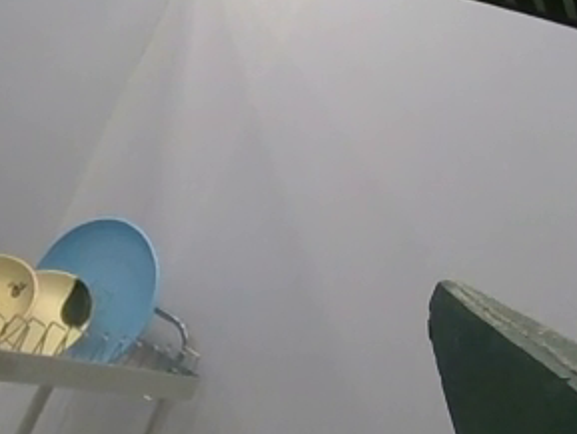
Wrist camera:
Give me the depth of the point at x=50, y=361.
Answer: 74.1 cm
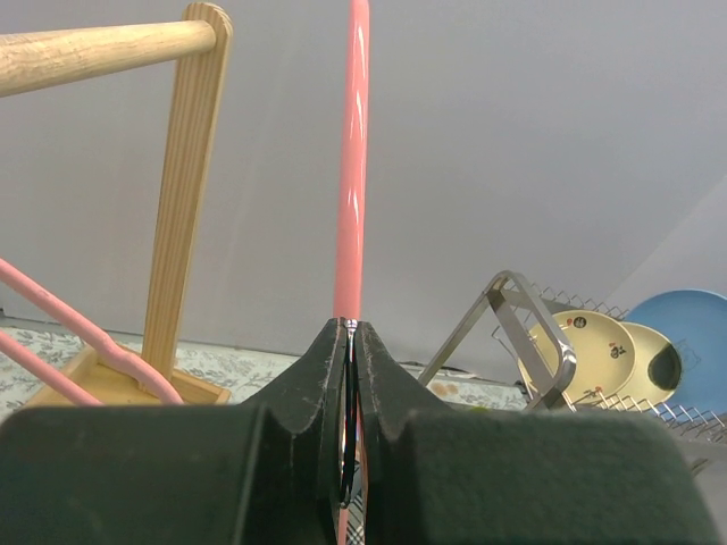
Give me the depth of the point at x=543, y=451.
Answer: 3.2 cm
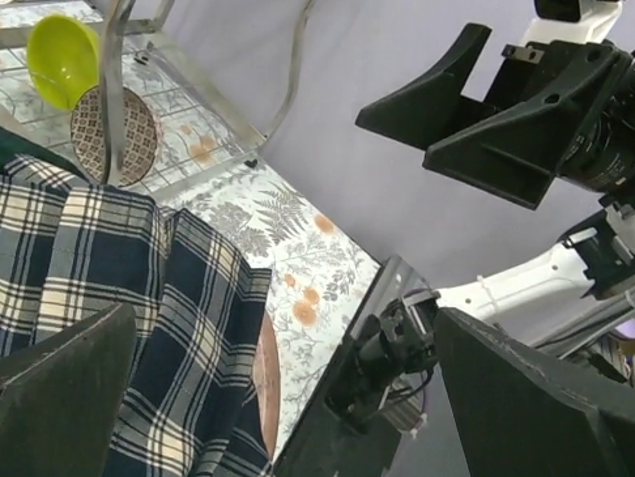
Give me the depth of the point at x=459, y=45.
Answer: 39.6 cm
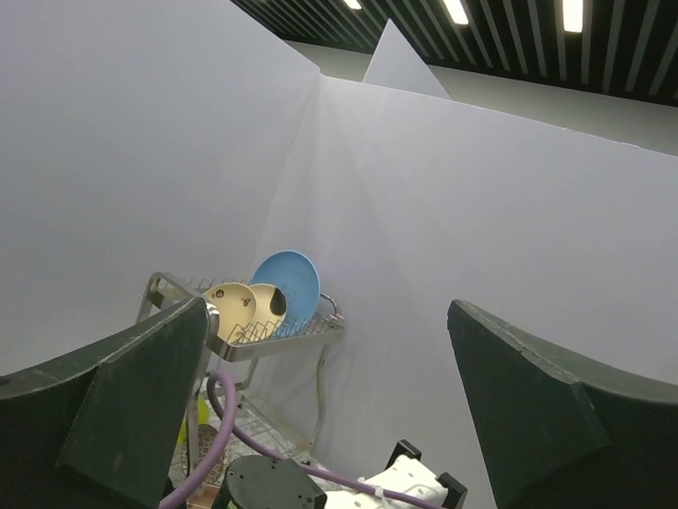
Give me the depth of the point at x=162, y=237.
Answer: 100.2 cm
